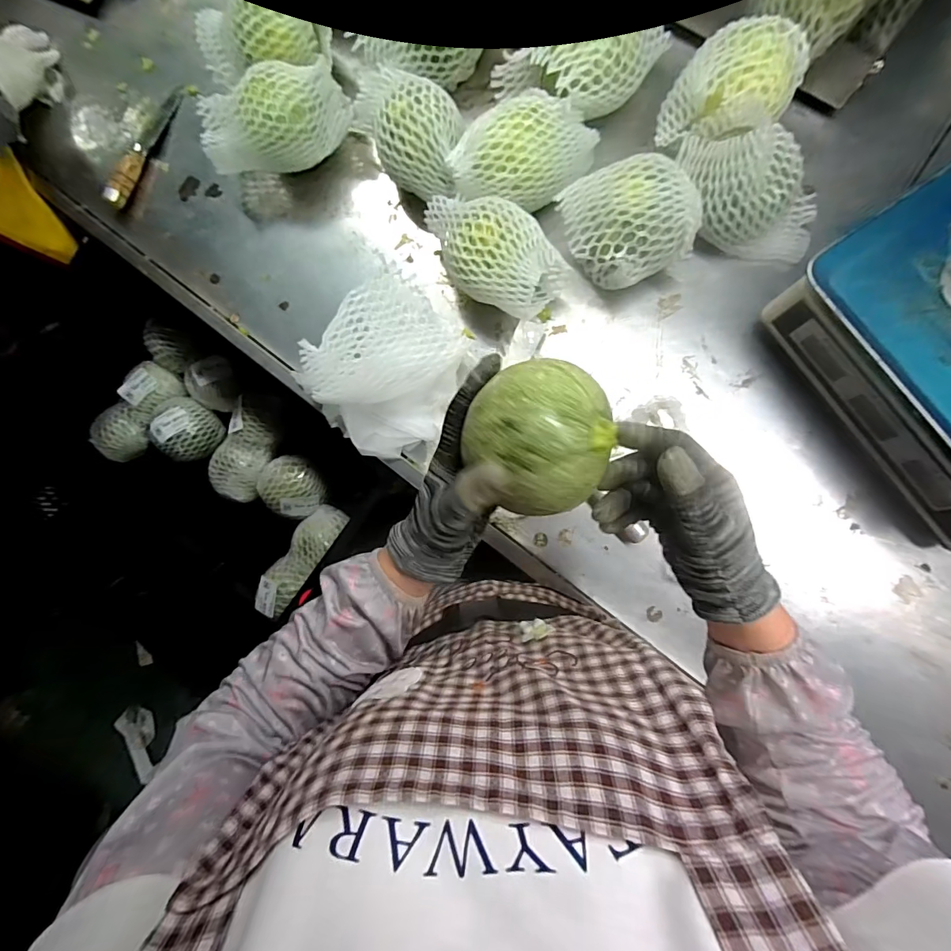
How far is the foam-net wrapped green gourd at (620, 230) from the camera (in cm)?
49.7
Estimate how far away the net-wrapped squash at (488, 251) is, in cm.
52.1
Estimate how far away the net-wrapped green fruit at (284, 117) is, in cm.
57.2
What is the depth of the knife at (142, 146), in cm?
63.6
